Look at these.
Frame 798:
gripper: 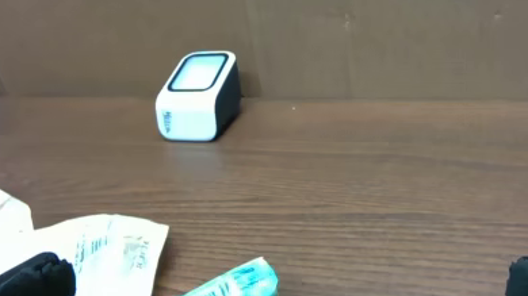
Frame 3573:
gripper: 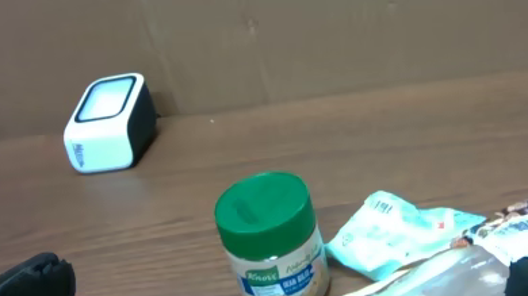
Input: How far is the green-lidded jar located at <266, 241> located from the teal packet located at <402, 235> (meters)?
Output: 0.113 meters
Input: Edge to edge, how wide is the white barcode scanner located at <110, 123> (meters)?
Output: 0.122 meters
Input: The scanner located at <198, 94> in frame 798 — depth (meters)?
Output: 0.573 meters
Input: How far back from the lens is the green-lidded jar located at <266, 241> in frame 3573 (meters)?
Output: 0.270 meters
